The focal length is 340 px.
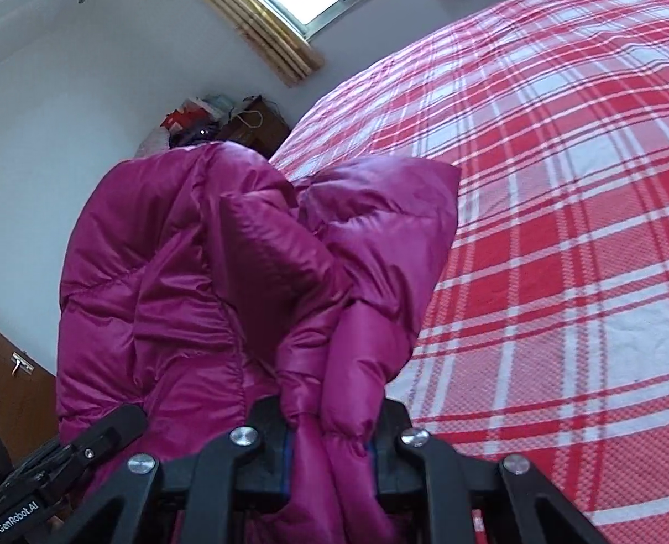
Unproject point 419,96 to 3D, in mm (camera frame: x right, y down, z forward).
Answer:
(172, -352, 600)

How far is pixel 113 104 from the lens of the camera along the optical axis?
79.89 inches

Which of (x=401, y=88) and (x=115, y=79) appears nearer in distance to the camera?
(x=401, y=88)

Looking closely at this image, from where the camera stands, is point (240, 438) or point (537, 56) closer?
point (240, 438)

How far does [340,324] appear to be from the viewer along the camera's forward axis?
0.377 ft

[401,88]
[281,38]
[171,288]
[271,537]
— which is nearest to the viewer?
[271,537]

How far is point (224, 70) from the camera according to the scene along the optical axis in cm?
232.4

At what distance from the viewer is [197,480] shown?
0.199ft

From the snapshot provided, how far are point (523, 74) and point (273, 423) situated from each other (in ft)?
1.765

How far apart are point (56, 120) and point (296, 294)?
111.03 inches

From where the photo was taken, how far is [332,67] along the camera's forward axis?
2101 mm

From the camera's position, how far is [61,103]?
171.1 centimetres

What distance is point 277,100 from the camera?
7.985ft

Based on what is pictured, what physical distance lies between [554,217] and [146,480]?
282 millimetres

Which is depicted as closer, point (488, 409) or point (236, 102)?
point (488, 409)

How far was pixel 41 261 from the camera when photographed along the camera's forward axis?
1.566 metres

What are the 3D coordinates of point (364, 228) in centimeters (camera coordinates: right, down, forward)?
(1.2, -1.8, 13.7)

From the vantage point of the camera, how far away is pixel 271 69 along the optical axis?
2.240 m

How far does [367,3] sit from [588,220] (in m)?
2.239

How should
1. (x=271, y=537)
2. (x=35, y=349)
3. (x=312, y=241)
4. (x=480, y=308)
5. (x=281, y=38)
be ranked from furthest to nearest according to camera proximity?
1. (x=281, y=38)
2. (x=35, y=349)
3. (x=480, y=308)
4. (x=312, y=241)
5. (x=271, y=537)

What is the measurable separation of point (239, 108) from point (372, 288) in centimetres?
265.5

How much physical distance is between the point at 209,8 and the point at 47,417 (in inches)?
118.07

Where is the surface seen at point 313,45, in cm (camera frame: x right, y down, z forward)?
(-13.6, -161.0, 201.3)
